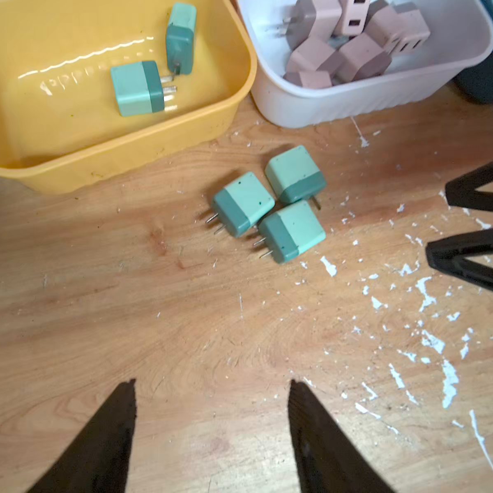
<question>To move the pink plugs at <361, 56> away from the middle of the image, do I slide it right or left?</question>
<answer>Right</answer>
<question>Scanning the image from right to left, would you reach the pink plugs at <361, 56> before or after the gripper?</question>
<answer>Before</answer>
